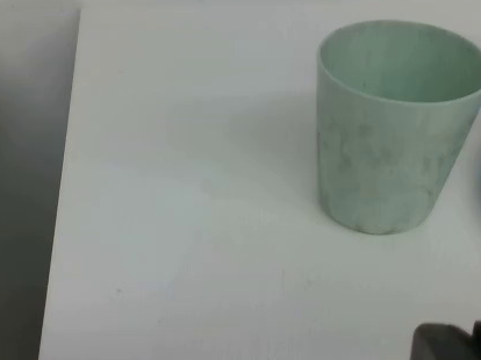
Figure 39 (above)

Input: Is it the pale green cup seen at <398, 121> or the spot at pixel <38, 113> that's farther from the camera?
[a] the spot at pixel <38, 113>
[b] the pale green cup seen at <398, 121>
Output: [a] the spot at pixel <38, 113>
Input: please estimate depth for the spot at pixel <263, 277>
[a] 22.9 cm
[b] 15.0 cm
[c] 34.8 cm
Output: [c] 34.8 cm
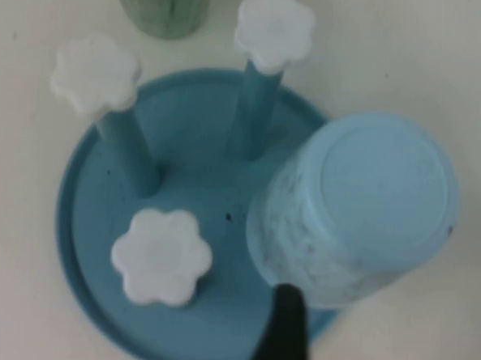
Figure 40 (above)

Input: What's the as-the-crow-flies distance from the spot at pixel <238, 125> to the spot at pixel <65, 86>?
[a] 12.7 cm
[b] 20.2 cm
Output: [a] 12.7 cm
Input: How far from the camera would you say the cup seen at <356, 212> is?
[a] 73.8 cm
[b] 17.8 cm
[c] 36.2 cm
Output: [b] 17.8 cm
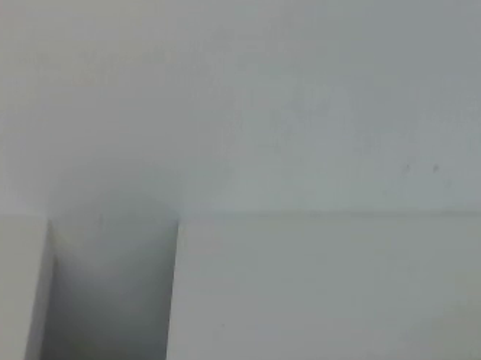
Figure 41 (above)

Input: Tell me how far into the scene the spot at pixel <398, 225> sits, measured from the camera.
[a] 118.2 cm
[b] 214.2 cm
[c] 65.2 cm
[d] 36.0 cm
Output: [c] 65.2 cm
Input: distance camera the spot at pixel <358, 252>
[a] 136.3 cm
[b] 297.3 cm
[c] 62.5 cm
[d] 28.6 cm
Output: [c] 62.5 cm
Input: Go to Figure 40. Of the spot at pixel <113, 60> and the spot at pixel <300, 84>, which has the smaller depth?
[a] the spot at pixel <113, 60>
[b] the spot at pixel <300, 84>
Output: [a] the spot at pixel <113, 60>
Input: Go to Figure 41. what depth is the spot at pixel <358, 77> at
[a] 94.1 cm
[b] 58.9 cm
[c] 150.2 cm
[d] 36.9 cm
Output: [b] 58.9 cm
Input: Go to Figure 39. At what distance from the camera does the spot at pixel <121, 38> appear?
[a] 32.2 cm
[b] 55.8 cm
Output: [b] 55.8 cm
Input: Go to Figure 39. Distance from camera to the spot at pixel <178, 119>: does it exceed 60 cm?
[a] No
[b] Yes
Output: [a] No
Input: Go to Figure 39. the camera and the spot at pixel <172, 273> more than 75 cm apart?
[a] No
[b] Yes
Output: [a] No
